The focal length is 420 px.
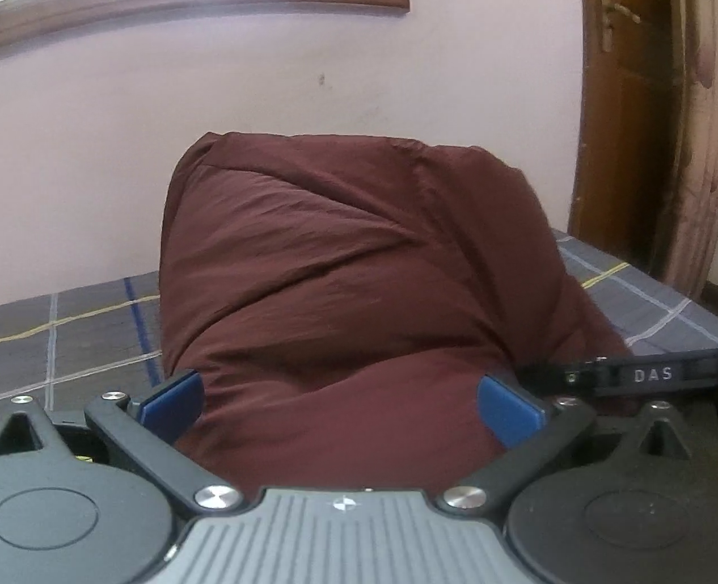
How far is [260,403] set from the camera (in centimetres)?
16.4

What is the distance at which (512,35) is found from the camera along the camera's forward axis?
0.645 metres

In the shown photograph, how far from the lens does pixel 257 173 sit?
0.251m

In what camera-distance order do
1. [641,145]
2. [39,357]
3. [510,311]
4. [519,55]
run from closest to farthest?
[510,311] → [39,357] → [519,55] → [641,145]

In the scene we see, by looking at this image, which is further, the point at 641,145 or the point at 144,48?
the point at 641,145

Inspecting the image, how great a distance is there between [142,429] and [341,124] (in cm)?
56.6

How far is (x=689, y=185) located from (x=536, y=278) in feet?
3.879

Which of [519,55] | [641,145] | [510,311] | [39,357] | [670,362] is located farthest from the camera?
[641,145]

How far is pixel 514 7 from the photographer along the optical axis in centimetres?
62.1

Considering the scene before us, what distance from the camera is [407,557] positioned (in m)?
0.050

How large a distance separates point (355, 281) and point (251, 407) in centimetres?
7.8

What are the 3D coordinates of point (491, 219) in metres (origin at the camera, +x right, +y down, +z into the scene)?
(0.085, -0.045, 0.258)

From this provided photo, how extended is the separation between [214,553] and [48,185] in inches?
21.62

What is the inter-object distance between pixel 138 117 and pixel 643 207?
129.4cm

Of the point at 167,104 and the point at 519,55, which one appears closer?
the point at 167,104

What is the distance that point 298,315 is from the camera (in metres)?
0.192

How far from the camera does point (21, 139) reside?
1.219 ft

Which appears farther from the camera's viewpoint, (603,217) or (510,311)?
(603,217)

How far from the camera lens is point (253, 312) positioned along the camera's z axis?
0.193 metres

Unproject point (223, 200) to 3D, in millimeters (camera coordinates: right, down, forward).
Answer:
(-82, -55, 243)

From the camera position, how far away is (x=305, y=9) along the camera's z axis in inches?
18.91

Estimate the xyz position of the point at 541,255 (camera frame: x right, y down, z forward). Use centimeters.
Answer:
(12.4, -2.4, 26.7)
